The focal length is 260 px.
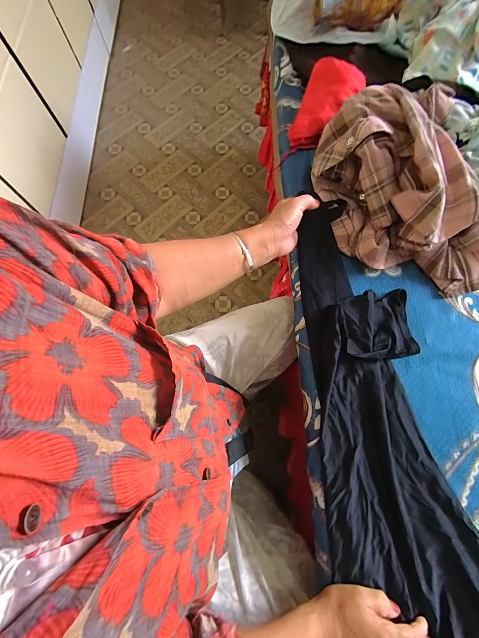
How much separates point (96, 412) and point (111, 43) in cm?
215.2

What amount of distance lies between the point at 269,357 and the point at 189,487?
0.308 metres

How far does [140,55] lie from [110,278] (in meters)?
1.813

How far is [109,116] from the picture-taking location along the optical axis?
4.462ft

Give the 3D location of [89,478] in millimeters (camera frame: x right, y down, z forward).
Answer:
(-86, 94, 147)

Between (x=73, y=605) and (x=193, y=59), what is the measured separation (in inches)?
75.85

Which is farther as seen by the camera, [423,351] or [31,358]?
[423,351]

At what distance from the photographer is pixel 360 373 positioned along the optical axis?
38.1 centimetres

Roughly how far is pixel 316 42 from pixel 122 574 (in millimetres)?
916

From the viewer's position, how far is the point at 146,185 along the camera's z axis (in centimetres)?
118.8

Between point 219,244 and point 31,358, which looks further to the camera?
point 219,244

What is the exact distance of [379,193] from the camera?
1.374 feet

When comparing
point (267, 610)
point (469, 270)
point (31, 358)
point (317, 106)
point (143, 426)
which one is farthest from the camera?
point (317, 106)

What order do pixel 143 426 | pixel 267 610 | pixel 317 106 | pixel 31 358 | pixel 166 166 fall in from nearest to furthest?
1. pixel 31 358
2. pixel 143 426
3. pixel 267 610
4. pixel 317 106
5. pixel 166 166

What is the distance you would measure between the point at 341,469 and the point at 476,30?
78.0 centimetres

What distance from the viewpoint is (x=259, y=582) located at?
1.128 feet

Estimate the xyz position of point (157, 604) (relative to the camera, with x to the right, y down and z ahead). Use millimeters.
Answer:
(-58, 204, 171)

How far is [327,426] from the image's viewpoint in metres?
0.358

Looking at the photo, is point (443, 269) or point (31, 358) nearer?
point (31, 358)

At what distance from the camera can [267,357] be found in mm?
494

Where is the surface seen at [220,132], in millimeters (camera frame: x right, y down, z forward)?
(-78, -829, 1243)

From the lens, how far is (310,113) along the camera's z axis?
1.689 feet

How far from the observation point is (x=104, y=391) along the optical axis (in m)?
0.186
